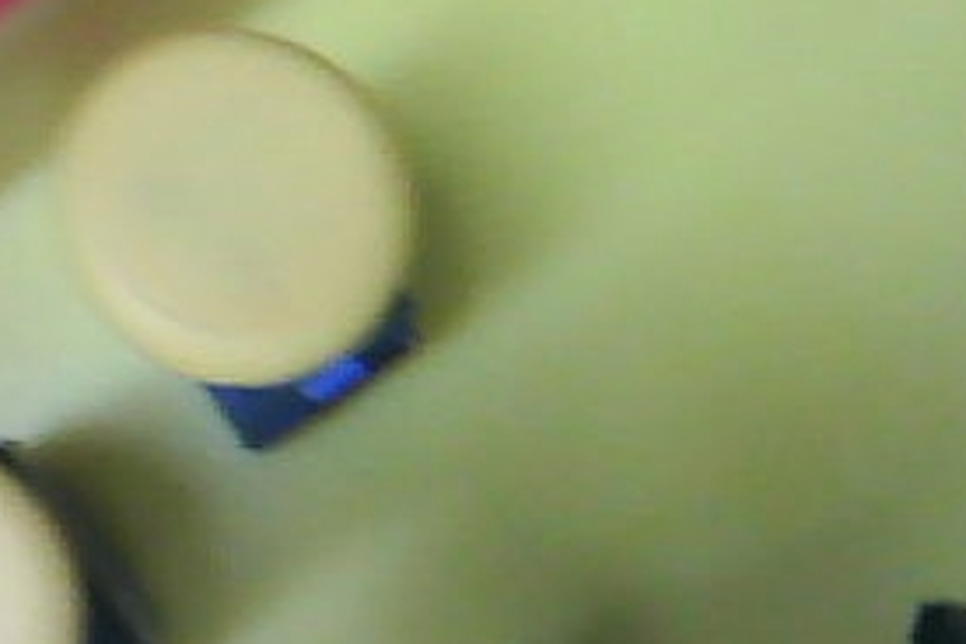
Q: teleop here, will the yellow button near (232, 183) fit between the pads at 2 cm open? Return a boolean.
A: False
Q: Estimate the camera's range to the yellow button near (232, 183). Measure in cm. Roughly is fine.
A: Depth: 19 cm.
